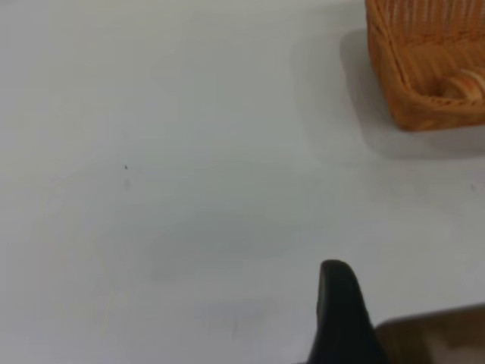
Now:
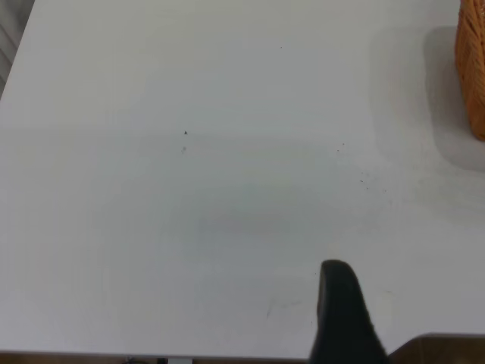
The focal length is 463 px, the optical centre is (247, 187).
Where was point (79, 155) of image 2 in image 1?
[19, 206]
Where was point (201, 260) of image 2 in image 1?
[162, 290]
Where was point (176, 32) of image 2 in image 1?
[102, 68]
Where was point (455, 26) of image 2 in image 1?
[364, 30]
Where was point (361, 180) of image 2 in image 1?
[303, 186]
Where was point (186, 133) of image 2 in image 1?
[126, 166]
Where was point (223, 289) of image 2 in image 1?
[187, 315]
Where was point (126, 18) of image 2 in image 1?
[48, 61]
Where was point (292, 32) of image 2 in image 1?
[216, 53]
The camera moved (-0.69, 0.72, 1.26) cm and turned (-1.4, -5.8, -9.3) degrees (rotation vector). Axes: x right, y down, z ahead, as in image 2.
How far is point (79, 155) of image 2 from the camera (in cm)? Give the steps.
Same point in image 1: (19, 206)
Lens distortion: small
With the camera's turn undone = (19, 206) rotated by (1.4, 5.8, 9.3) degrees = (75, 162)
Shift in y = 162 - 155 = 7 px, too small to triangulate
Depth ~ 49.2 cm
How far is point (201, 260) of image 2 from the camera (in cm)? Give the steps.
Same point in image 1: (162, 290)
Lens distortion: small
With the camera's turn undone = (162, 290) rotated by (1.4, 5.8, 9.3) degrees = (196, 266)
Shift in y = 266 - 260 = 6 px, too small to triangulate
Depth ~ 44.0 cm
